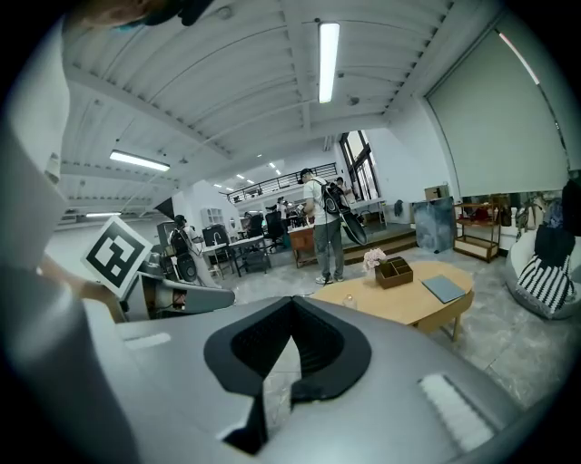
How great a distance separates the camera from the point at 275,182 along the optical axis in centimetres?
498.3

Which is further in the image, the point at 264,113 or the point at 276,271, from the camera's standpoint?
the point at 276,271

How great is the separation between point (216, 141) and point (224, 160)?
0.614 m

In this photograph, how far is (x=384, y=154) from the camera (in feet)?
9.033

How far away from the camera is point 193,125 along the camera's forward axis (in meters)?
1.594

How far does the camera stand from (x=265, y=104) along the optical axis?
1.660m

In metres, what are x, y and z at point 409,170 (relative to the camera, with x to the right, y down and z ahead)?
(2.317, -1.184, 2.100)

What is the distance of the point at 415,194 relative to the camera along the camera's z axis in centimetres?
214.3

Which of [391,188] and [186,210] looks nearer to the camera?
[391,188]

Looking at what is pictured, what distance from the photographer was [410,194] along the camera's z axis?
2281mm

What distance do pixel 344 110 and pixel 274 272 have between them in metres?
3.496

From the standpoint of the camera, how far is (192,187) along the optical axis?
3.477 metres

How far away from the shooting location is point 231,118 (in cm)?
175.1

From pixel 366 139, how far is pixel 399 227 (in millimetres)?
3151

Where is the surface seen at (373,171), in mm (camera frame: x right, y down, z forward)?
(2667, -1944, 3949)

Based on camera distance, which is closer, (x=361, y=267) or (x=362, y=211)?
(x=361, y=267)

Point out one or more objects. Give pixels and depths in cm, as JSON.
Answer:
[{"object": "container", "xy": [349, 303], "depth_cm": 56.5}]

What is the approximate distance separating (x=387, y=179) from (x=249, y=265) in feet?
13.216
